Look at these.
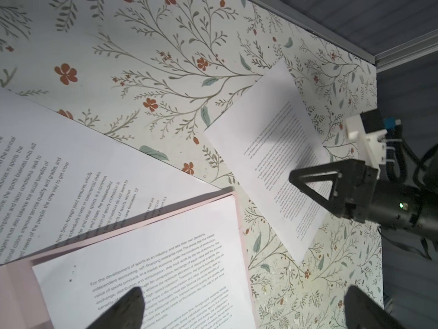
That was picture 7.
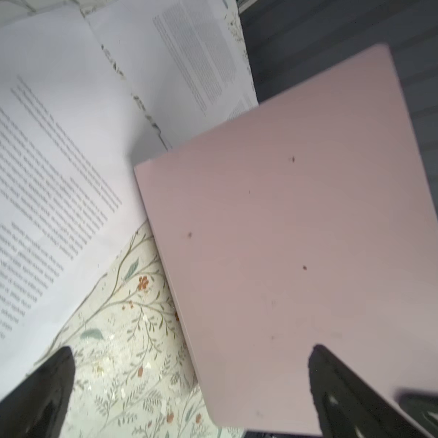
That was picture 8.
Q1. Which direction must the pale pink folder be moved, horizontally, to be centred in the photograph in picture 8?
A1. left

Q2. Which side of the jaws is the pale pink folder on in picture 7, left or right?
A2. left

